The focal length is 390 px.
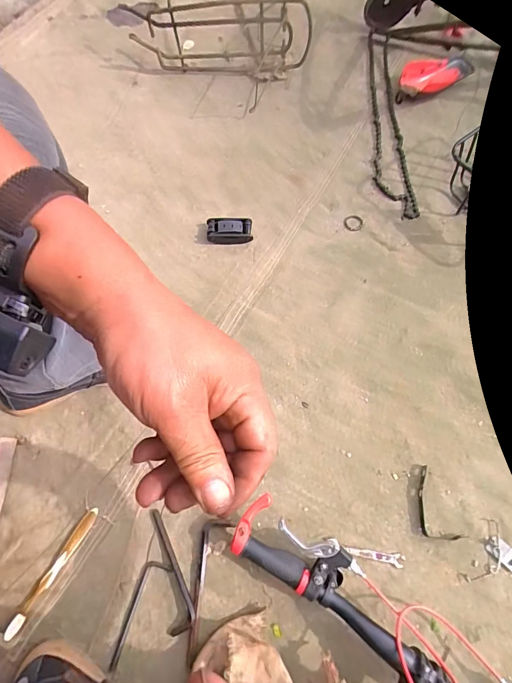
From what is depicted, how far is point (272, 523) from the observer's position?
0.585m

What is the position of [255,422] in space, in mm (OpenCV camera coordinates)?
(0, 44, 210)

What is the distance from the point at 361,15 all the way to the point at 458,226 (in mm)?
528

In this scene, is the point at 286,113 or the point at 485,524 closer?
the point at 485,524

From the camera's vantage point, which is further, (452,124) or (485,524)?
(452,124)

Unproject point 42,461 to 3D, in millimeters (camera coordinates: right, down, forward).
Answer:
(-337, 189, 612)

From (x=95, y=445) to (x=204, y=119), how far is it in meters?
0.688

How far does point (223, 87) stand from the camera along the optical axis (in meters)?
0.830

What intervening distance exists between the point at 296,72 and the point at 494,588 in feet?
3.290

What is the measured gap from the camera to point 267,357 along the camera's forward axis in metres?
0.668

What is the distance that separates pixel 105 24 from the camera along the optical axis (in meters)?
0.919

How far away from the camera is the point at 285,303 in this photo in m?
0.703

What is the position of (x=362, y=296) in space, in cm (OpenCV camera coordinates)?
(19.3, -8.2, 70.5)

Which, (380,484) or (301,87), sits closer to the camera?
(380,484)

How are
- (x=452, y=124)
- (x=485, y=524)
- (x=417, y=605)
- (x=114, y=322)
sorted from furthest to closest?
(x=452, y=124) > (x=485, y=524) > (x=417, y=605) > (x=114, y=322)

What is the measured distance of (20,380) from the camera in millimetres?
516

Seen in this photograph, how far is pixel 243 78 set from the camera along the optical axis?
838mm

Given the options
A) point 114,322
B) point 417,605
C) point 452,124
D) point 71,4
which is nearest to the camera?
point 114,322

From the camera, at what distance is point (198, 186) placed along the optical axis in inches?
30.71

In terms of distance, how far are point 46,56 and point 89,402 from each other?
2.546ft

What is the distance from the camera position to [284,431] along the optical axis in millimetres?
631

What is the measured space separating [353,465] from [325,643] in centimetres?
24.2

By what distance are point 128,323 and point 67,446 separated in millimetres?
525
